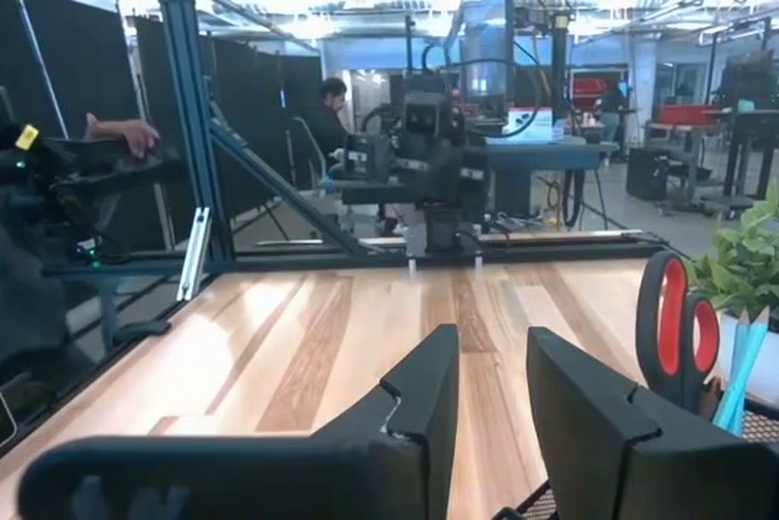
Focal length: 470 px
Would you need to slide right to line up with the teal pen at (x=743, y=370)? yep
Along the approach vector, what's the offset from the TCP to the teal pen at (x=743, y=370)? Something like 10.9 centimeters.
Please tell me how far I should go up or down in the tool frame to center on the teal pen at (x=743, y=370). Shift 7.9 centimeters down.
